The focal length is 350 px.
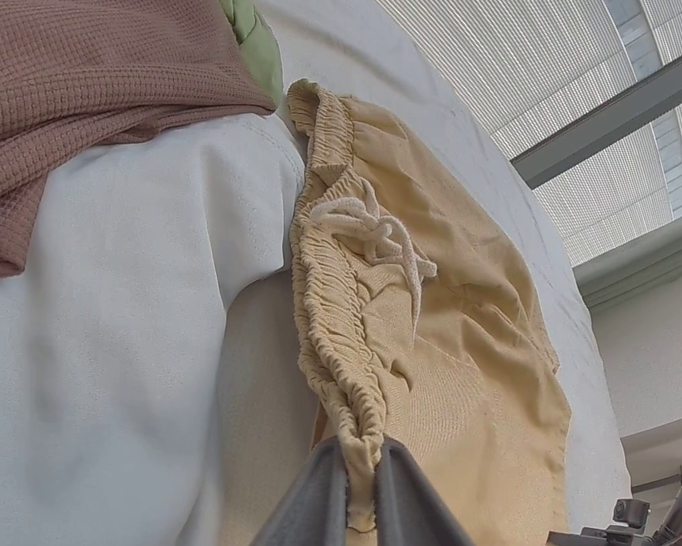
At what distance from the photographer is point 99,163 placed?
10.4 cm

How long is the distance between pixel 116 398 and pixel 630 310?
7.539 ft

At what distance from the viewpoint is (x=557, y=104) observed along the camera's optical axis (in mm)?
1177

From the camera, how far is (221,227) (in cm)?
13.6

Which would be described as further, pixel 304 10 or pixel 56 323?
pixel 304 10

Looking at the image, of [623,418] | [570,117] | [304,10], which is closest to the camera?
[304,10]

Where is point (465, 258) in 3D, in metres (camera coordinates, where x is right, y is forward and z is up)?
(0.099, 0.266, 0.011)

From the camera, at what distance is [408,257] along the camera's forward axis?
0.183 metres

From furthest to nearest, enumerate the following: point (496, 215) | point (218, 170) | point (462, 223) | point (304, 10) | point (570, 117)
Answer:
point (570, 117)
point (496, 215)
point (304, 10)
point (462, 223)
point (218, 170)

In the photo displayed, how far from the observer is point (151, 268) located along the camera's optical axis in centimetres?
11.0

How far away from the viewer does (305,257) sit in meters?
0.148

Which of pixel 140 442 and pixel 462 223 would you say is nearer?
pixel 140 442

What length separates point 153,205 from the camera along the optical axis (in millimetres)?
114

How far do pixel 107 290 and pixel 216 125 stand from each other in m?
0.091

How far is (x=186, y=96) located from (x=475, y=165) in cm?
65.1

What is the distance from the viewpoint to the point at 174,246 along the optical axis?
0.387 ft

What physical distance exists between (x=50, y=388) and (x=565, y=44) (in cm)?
153.8

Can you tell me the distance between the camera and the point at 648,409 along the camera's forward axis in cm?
136.5

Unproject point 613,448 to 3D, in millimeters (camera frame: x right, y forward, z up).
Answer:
(686, 673, -454)

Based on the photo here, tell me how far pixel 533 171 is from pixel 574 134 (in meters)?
0.235

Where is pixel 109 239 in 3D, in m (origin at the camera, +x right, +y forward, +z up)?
(-0.076, 0.101, 0.011)

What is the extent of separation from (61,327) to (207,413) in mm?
61

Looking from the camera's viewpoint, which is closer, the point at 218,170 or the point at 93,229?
the point at 93,229
